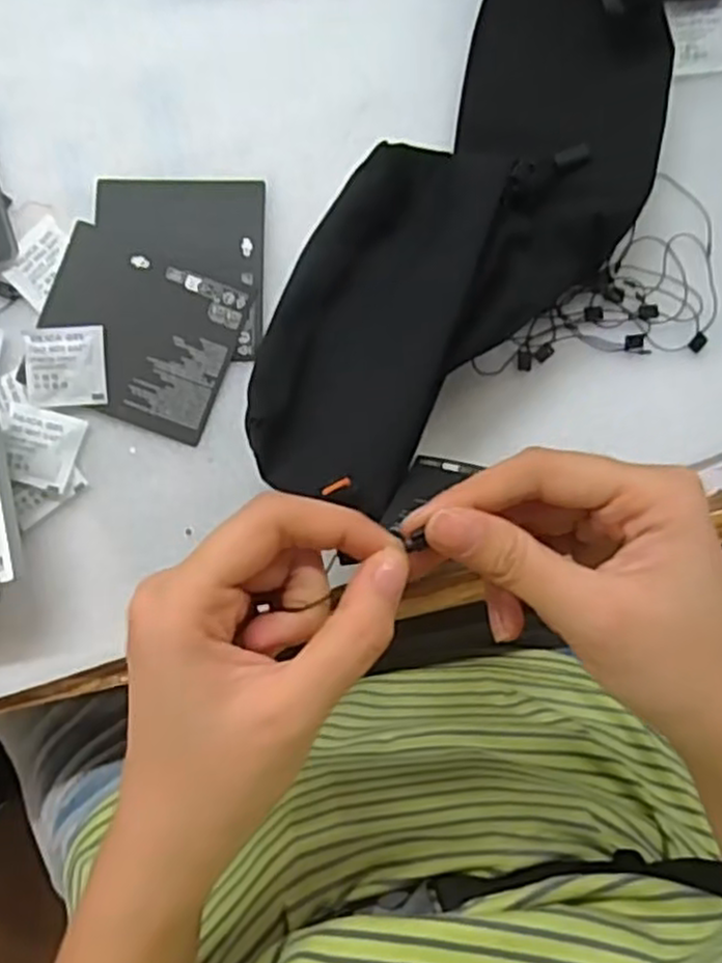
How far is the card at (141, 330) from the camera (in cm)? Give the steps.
Edge pixels: (49, 294), (228, 367)
Real size ≈ 10.0 cm
Apparent size = √((228 - 49)² + (367 - 294)²) = 193 px
Focal length ≈ 760 px
Depth = focal length × real size / apparent size = 760 × 10.0 / 193 = 39.4 cm
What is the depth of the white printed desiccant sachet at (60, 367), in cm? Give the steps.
Edge pixels: (24, 366), (105, 366)
Real size ≈ 4.1 cm
Apparent size = 105 - 24 = 81 px
Depth = focal length × real size / apparent size = 760 × 4.1 / 81 = 38.5 cm
